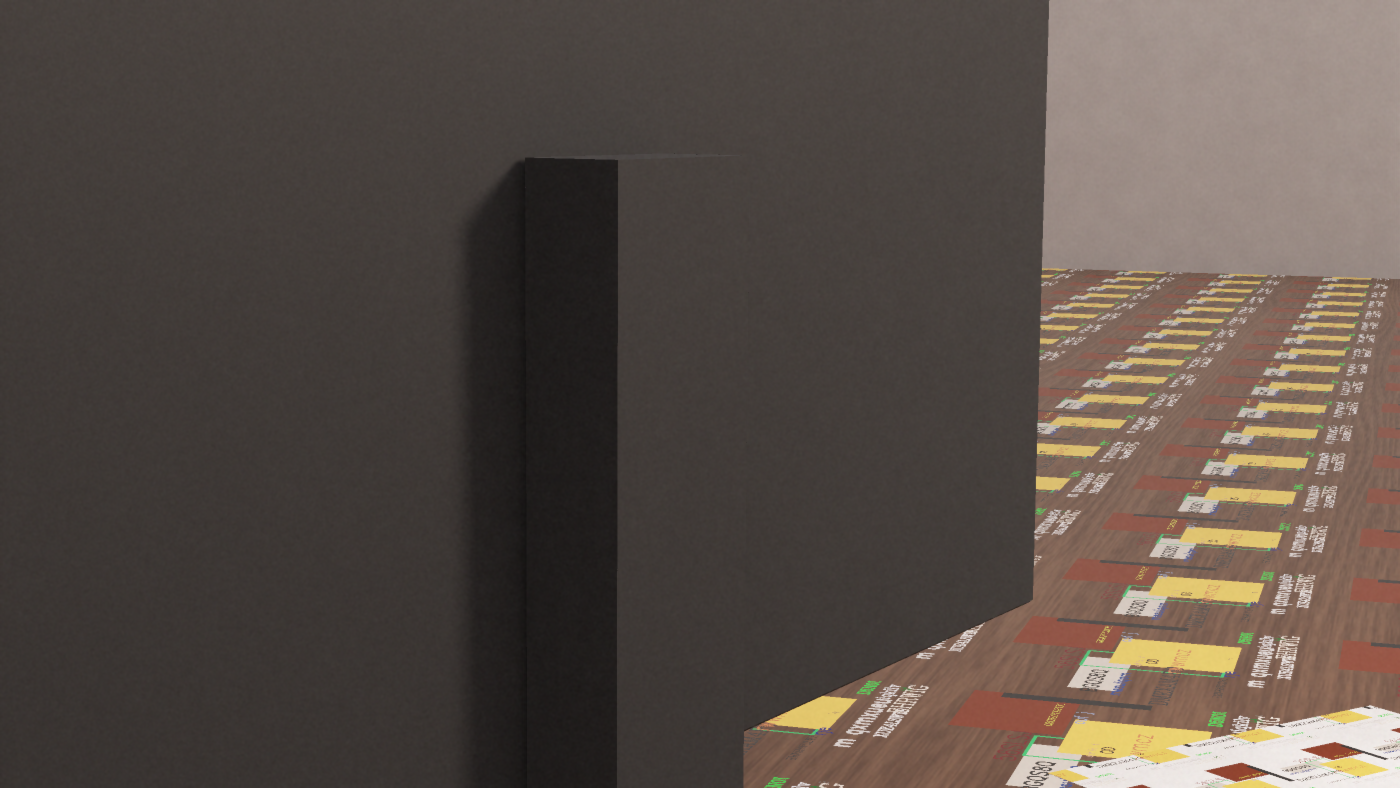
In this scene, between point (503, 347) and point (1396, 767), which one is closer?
point (503, 347)

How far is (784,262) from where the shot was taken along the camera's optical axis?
0.60 metres

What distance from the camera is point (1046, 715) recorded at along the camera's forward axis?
1.07 metres

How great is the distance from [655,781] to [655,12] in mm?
183

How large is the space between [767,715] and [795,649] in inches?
0.84

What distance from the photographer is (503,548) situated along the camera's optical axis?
499 mm

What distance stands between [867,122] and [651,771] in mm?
211

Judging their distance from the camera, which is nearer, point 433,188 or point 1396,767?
point 433,188

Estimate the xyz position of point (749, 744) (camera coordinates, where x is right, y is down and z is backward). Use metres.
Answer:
(0.023, 0.161, -1.018)

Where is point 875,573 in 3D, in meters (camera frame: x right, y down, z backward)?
(0.052, 0.053, -0.655)

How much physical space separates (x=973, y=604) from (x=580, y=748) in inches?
9.56

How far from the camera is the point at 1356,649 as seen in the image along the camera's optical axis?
1.20m

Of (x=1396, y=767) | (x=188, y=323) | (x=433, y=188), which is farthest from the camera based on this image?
(x=1396, y=767)

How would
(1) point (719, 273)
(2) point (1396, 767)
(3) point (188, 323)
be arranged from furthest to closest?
(2) point (1396, 767), (1) point (719, 273), (3) point (188, 323)

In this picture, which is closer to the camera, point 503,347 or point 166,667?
point 166,667

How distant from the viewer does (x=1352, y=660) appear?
3.870 ft

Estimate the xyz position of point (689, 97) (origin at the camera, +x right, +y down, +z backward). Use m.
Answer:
(-0.003, -0.073, -0.550)

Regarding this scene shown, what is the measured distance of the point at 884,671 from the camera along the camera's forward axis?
1150 mm

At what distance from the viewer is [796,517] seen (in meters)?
0.61

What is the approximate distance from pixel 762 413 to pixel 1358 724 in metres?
0.57

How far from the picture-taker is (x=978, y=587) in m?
0.72

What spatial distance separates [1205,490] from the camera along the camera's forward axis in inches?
66.70

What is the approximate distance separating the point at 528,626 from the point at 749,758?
1.661ft
